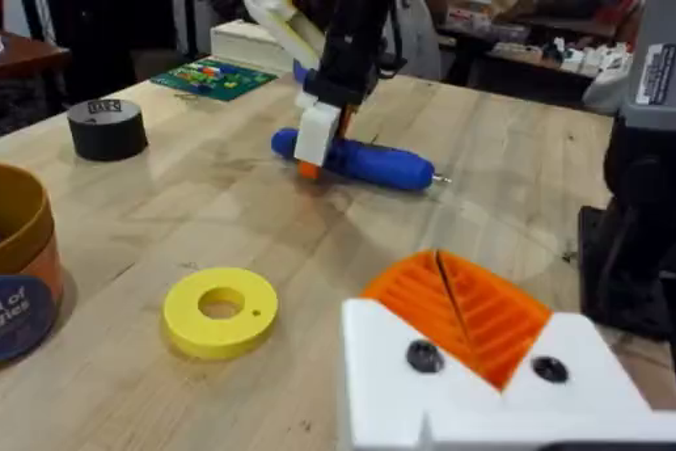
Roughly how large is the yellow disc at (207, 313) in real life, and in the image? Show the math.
Real size ≈ 8.4 cm
Edge pixels: (164, 313), (275, 313)
Size in the image = 275 - 164 = 111 px
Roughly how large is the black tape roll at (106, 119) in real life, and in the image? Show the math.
Real size ≈ 8.2 cm
Edge pixels: (72, 137), (142, 122)
Size in the image = √((142 - 72)² + (137 - 122)²) = 72 px
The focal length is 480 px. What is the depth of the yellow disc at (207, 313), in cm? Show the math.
Distance = focal length × real size / size in the image = 480 × 8.4 / 111 = 36.3 cm
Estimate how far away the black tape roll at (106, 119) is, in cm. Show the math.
Distance = focal length × real size / size in the image = 480 × 8.2 / 72 = 54.7 cm
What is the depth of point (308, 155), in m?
0.52
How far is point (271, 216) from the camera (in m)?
0.51
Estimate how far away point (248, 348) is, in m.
0.35
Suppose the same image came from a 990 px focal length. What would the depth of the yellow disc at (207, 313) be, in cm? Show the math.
Distance = focal length × real size / size in the image = 990 × 8.4 / 111 = 74.9 cm
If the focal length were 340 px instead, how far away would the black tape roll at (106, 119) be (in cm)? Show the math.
Distance = focal length × real size / size in the image = 340 × 8.2 / 72 = 38.7 cm
